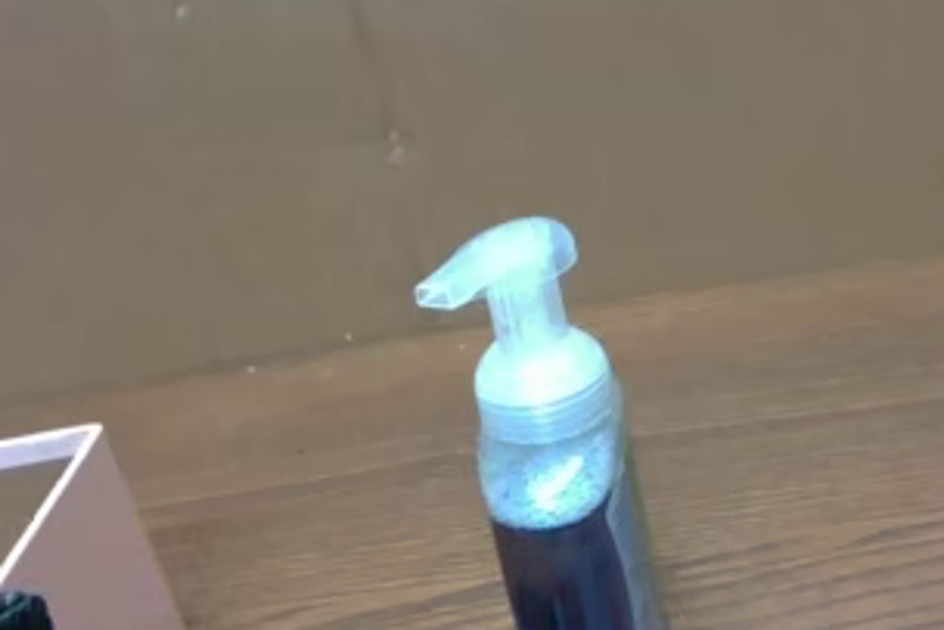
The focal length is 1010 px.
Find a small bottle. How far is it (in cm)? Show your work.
Position in the image: (554, 460)
Edges: (490, 509), (632, 465)
Size in pixels = sqrt((632 - 490)^2 + (509 - 465)^2) = 149 px
Real size ≈ 4.6 cm
Distance from the camera = focal length * real size / size in pixels = 1010 * 4.6 / 149 = 31.2 cm
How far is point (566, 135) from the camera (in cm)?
59.2
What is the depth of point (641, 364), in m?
0.558
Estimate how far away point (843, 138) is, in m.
0.586
